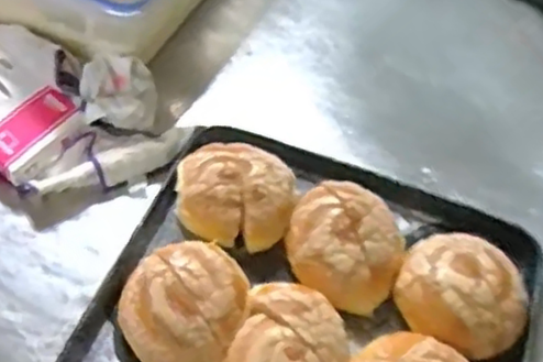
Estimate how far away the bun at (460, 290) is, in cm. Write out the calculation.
Edges: (402, 262), (526, 324)
Real size ~ 13.6 cm
Apparent size = sqrt((526 - 402)**2 + (324 - 262)**2) = 139 px
Focal length ~ 740 px
Depth = focal length * real size / apparent size = 740 * 13.6 / 139 = 72.4 cm
